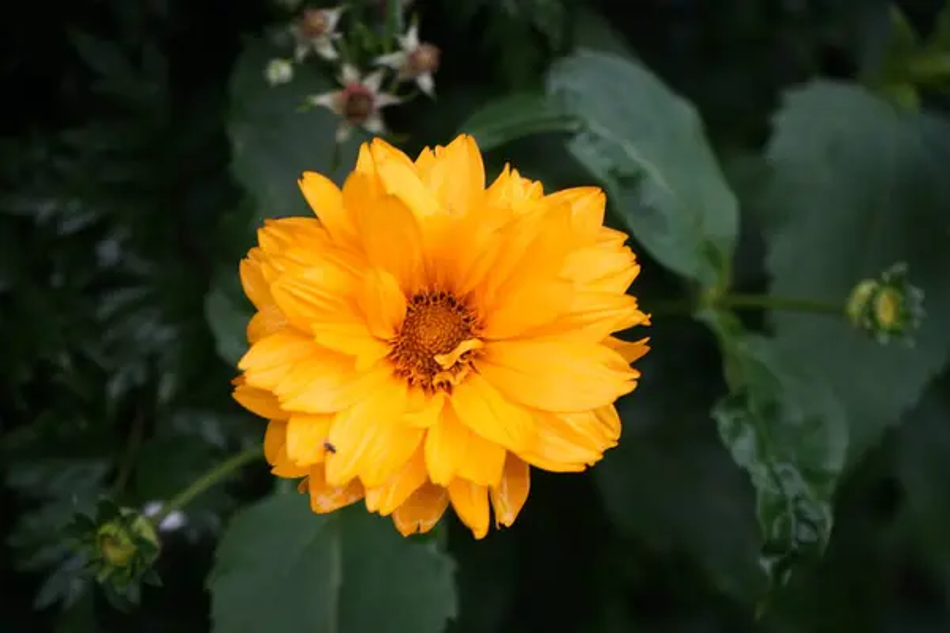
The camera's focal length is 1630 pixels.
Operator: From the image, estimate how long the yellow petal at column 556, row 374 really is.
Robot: 2.7 cm.
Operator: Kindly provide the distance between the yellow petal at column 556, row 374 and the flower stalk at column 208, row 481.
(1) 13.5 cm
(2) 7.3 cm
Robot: 2
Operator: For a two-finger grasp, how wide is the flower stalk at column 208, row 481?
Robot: 0.3 cm.
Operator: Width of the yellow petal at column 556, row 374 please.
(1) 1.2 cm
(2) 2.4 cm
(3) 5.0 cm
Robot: 1
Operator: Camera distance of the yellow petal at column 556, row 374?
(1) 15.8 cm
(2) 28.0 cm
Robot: 2
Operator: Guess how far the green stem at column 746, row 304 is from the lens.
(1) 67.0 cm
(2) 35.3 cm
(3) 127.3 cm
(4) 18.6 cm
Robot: 2
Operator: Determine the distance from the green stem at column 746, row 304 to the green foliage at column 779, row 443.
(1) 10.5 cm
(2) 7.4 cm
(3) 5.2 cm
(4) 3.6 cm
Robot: 4
